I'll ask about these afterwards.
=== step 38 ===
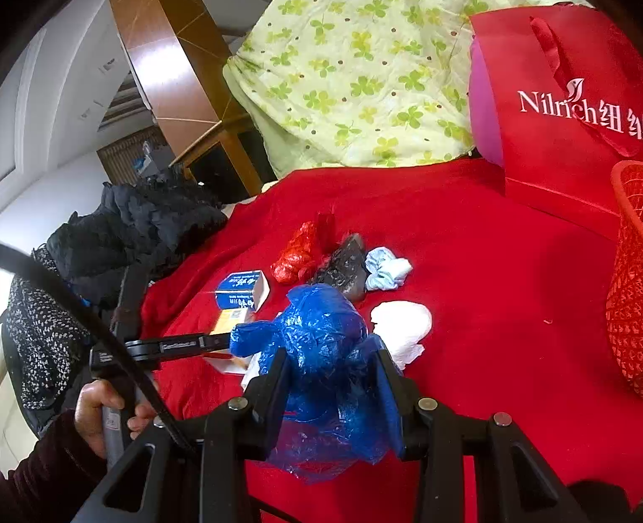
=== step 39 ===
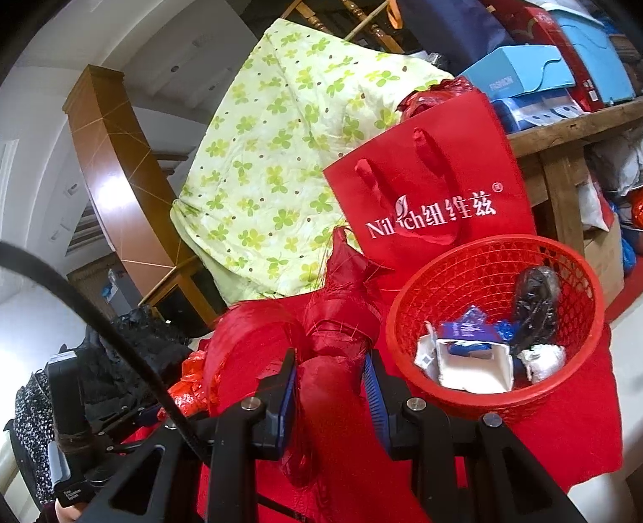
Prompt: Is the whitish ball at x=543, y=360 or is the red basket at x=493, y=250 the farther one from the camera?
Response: The red basket is the farther one.

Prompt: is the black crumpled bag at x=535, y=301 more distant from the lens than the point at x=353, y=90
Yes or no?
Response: No.

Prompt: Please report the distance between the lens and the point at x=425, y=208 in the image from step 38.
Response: The camera is 44.8 centimeters from the point at x=425, y=208 in the image from step 38.

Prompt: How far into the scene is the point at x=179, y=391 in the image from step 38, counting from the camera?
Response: Approximately 34.1 centimeters.

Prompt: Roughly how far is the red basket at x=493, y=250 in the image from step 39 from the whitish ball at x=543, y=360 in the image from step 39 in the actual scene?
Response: ~16.1 centimeters

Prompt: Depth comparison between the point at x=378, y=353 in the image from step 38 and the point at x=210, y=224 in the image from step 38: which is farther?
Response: The point at x=210, y=224 in the image from step 38 is farther.

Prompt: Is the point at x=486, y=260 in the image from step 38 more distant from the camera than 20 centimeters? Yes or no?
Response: Yes.

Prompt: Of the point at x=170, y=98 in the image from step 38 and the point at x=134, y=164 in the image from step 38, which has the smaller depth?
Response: The nearer one is the point at x=170, y=98 in the image from step 38.

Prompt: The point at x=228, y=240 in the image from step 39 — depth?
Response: That's 125.8 centimeters.

